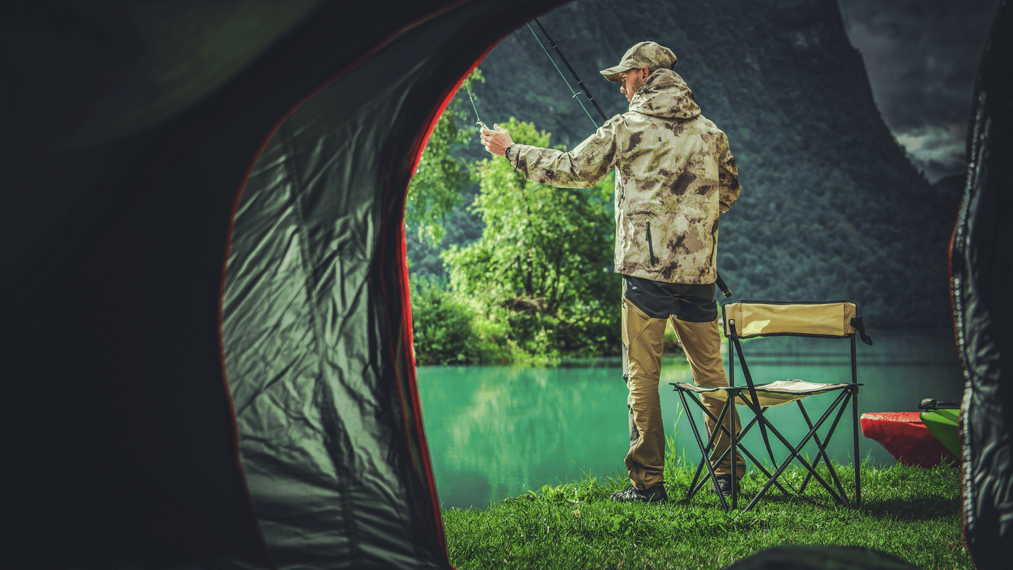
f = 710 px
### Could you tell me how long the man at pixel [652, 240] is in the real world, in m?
1.688 m, roughly.

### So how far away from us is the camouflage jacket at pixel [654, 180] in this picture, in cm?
It's about 262.1 cm away.

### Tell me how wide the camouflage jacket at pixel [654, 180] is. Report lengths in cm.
The camouflage jacket at pixel [654, 180]: about 48.3 cm.

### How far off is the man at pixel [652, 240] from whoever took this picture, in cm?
Maybe 260.6 cm.

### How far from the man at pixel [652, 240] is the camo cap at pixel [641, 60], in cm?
Straight line: 70.7 cm.

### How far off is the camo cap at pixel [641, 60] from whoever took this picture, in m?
2.714 m, roughly.

